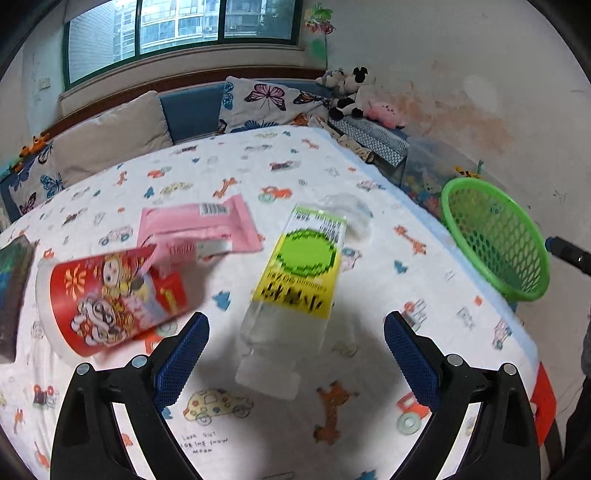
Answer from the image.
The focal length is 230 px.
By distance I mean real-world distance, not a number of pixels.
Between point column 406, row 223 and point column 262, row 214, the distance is 7.4 in.
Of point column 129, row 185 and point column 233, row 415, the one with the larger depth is point column 129, row 185.
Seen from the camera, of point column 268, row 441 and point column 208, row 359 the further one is point column 208, row 359.
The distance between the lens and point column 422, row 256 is 9.4 in.
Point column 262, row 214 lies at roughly 10.3 in from the camera.
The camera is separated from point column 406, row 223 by 10.9 in.
